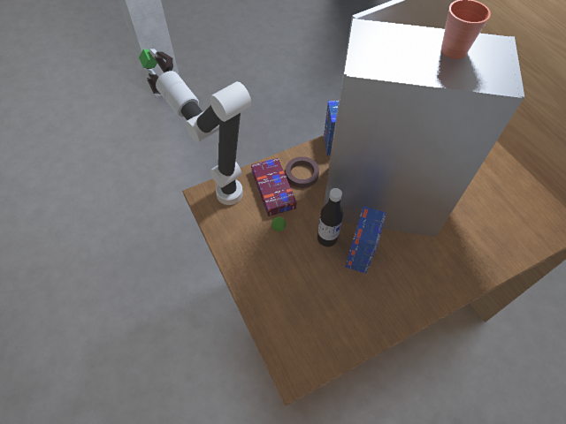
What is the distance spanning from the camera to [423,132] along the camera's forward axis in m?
0.932

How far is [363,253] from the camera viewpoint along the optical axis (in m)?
1.120

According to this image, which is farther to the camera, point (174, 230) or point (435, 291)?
point (174, 230)

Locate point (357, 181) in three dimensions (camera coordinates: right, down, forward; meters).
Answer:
(0.194, -0.079, 1.117)

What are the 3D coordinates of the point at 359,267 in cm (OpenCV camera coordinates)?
(21.1, 15.2, 118.7)

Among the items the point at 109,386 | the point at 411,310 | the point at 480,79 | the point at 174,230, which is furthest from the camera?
the point at 174,230

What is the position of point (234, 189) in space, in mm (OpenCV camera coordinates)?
(-146, -68, 1301)

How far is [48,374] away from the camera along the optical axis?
1828 mm

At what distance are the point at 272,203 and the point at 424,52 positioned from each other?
1.956 ft

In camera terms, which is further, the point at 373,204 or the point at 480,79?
the point at 373,204

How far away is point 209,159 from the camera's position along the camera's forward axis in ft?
8.069

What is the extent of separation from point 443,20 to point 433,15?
5.4 centimetres

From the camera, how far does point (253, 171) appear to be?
135.7cm

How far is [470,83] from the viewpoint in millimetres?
834

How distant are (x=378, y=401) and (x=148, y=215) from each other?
1.426 m

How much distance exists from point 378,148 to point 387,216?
11.37 inches

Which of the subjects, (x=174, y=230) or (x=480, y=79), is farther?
(x=174, y=230)

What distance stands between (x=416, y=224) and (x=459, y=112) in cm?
43.7

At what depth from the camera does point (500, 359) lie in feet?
6.145

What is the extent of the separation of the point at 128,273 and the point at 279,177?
1120mm

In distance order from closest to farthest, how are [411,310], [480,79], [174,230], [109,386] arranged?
1. [480,79]
2. [411,310]
3. [109,386]
4. [174,230]

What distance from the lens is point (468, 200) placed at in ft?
4.405

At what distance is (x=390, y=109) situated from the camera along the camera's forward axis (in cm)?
89.4
